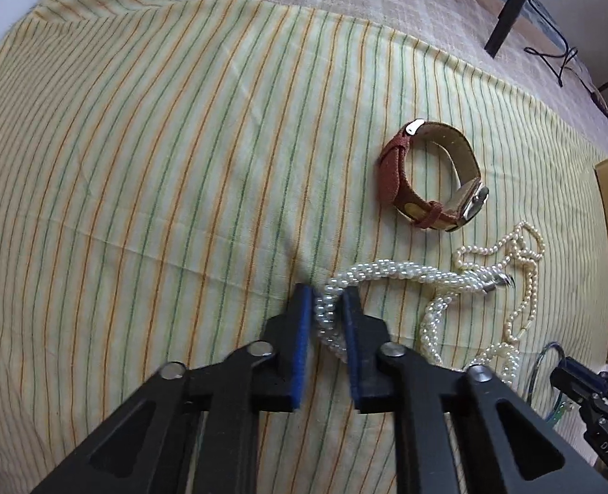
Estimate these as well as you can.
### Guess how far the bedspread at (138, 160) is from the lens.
10.9 cm

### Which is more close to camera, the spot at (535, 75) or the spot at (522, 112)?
the spot at (522, 112)

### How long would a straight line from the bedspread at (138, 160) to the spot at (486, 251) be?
18.6 cm

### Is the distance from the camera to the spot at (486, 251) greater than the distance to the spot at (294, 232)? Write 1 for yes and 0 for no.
1

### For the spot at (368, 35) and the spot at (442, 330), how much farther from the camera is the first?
2.1 cm

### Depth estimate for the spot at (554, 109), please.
19.9 cm

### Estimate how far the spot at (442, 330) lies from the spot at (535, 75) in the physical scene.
32.0 cm

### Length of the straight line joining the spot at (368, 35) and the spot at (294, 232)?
14.4 cm

